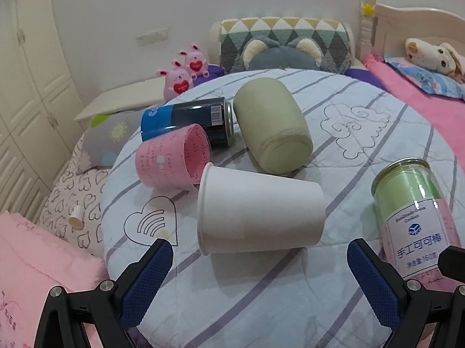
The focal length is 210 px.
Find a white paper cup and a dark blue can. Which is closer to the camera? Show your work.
White paper cup: pixel (246, 211), depth ≈ 13.5 cm
Dark blue can: pixel (212, 114), depth ≈ 23.0 cm
Comparison: 13.5 < 23.0
Closer to the camera: white paper cup
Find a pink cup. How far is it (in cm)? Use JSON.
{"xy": [172, 159], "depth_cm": 18.2}
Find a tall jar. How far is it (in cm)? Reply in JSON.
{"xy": [414, 216], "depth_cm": 12.1}
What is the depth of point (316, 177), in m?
0.229
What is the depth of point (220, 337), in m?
0.125
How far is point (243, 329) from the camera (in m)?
0.129
